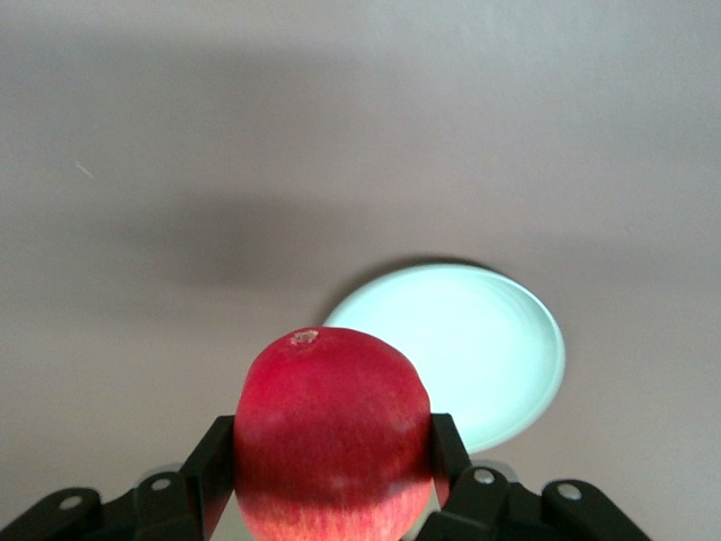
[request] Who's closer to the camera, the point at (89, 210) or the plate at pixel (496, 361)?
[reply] The point at (89, 210)
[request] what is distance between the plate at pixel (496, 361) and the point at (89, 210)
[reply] 37.4 cm
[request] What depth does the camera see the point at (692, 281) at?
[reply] 36.7 cm
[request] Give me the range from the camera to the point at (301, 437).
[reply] 12.7 cm
